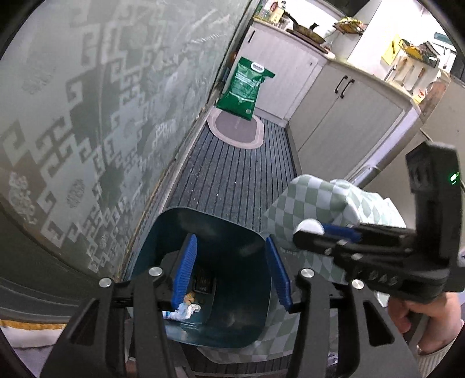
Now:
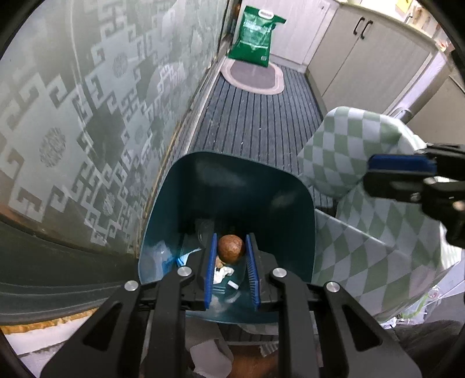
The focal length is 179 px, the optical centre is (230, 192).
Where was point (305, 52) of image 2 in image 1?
[288, 107]
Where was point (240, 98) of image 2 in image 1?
[221, 150]
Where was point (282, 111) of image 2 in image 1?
[258, 166]
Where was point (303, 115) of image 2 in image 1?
[277, 170]
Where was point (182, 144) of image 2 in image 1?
[164, 191]
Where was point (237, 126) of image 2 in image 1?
[214, 178]
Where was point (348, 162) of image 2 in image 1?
hidden
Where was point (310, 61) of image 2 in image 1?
[291, 116]
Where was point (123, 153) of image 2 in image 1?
[119, 199]
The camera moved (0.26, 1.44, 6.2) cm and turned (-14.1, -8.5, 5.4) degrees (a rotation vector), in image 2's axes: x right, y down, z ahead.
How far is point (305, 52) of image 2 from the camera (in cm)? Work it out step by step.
Same point in image 1: (288, 107)
Lens distortion: too large to triangulate
Depth by eye ≈ 89.8 cm
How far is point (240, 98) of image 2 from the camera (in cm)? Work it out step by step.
Same point in image 1: (221, 150)
Lens distortion: too large to triangulate
Depth by eye ≈ 75.2 cm
